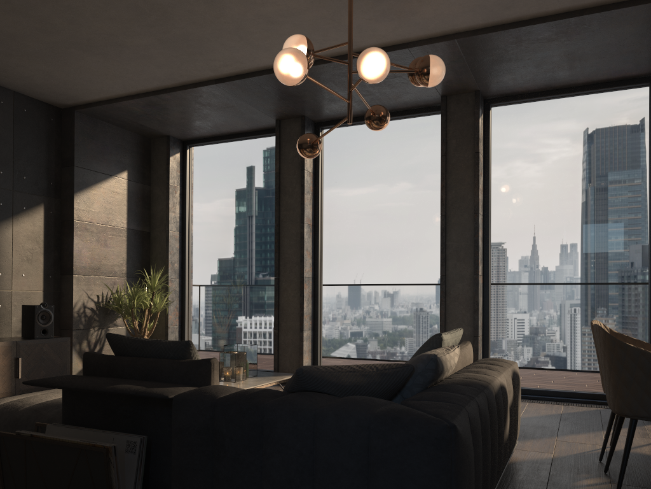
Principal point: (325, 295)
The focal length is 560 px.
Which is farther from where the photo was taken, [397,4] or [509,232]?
[509,232]

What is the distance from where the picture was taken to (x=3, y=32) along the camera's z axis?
4.46 metres

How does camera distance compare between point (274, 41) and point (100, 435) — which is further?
point (274, 41)

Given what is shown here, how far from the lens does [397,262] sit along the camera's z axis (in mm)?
6129

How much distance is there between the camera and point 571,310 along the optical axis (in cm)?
540

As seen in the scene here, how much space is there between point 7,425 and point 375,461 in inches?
86.4

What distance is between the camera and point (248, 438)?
204cm

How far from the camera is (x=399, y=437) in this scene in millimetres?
1800

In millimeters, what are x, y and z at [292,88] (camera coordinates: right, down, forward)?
(-319, -2022, 5470)

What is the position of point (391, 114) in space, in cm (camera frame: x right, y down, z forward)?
(73, -198, 613)

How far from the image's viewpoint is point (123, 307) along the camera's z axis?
21.3 feet

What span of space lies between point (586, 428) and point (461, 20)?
10.5 ft

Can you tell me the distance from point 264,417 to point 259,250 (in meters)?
4.98

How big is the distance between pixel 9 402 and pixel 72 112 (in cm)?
410

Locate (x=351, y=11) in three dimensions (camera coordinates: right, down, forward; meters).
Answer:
(0.17, -1.78, 3.51)

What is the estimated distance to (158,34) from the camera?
4484mm

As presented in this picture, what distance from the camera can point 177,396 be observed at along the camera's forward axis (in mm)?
2208

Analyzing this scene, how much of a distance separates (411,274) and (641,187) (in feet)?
7.58

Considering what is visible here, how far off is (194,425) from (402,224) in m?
4.37

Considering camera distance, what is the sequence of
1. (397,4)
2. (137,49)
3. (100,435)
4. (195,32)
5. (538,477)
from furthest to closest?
(137,49) > (195,32) > (397,4) > (538,477) > (100,435)

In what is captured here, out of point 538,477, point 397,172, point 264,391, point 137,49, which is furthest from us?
point 397,172

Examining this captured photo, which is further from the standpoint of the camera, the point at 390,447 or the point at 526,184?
the point at 526,184

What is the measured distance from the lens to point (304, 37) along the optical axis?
3.29 metres
